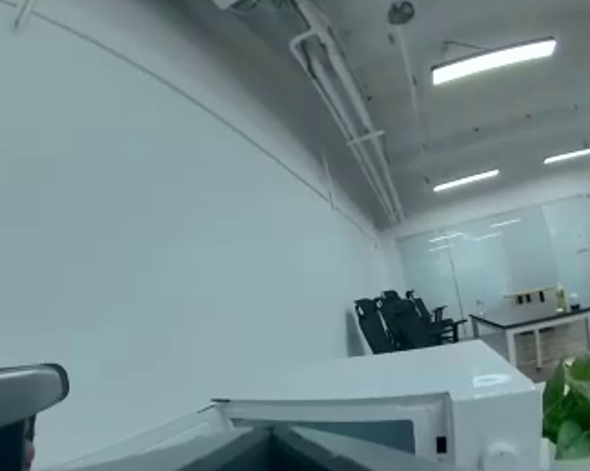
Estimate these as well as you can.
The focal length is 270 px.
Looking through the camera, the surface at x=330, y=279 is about two hundred ten centimetres away.
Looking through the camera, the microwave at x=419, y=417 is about twenty-six centimetres away.
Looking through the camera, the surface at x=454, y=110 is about three hundred ninety-three centimetres away.
